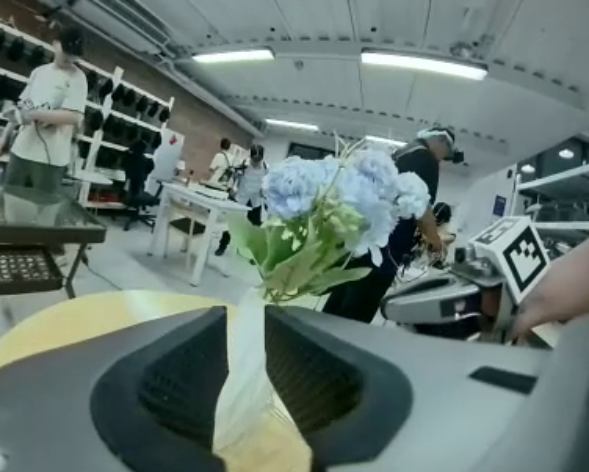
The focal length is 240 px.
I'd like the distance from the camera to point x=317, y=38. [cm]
222.3 cm
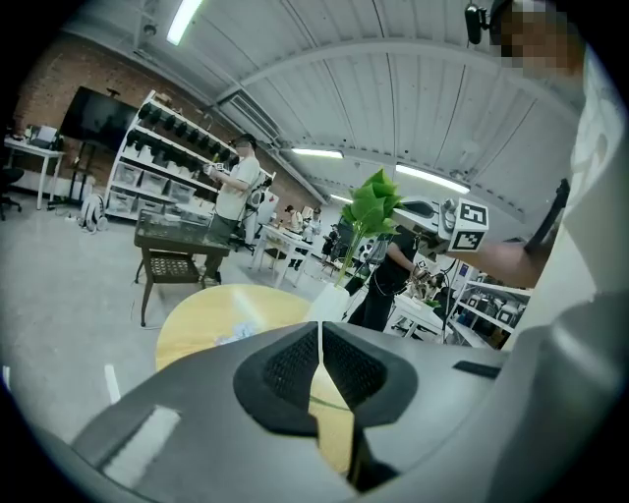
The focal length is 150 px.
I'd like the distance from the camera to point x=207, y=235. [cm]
104.6 cm
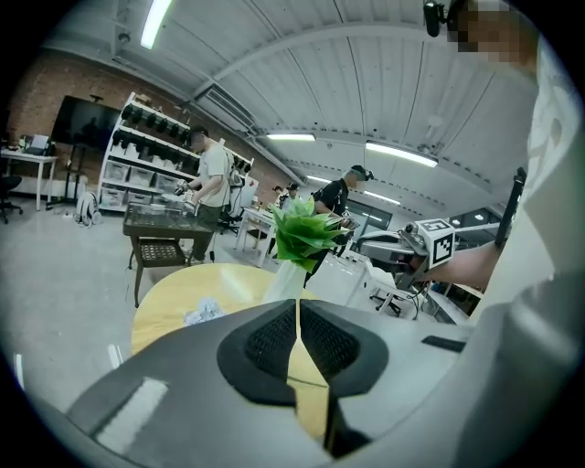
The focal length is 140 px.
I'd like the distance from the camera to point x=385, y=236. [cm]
27.5 cm
